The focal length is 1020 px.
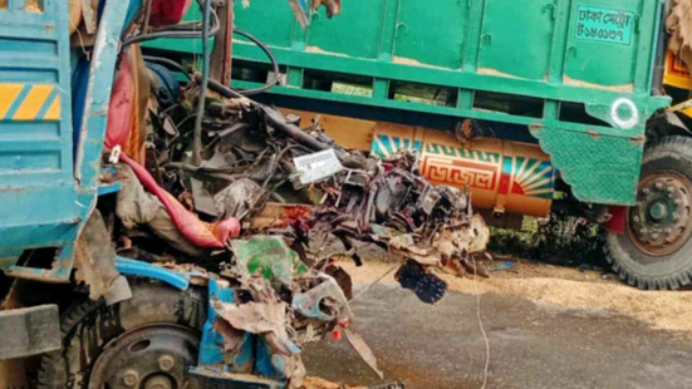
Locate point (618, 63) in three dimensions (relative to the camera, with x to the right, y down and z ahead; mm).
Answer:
(2216, -1066, 8076)

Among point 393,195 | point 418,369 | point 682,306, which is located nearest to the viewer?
point 393,195

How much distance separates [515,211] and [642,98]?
1431mm

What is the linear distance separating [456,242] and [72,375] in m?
1.78

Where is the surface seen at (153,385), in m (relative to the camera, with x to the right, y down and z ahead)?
(-0.70, 0.70, 3.85)

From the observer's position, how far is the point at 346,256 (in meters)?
4.52

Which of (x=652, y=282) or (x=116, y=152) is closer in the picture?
(x=116, y=152)

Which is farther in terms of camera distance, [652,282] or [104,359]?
[652,282]

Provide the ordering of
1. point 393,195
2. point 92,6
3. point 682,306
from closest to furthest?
point 92,6 < point 393,195 < point 682,306

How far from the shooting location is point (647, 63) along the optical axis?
317 inches

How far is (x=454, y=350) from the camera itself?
6073 millimetres

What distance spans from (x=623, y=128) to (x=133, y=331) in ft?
17.3

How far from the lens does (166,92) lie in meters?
4.94

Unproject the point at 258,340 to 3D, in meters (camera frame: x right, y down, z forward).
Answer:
(-0.32, 0.54, 3.89)

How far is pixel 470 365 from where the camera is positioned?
5802 millimetres

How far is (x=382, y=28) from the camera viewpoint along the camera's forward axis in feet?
26.8

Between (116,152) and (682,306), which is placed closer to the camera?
(116,152)

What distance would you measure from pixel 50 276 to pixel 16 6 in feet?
3.02

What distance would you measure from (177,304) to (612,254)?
5.61 metres

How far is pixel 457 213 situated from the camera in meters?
4.86

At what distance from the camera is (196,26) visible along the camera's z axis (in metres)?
4.48

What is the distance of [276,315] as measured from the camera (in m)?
3.86

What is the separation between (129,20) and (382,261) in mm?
4630
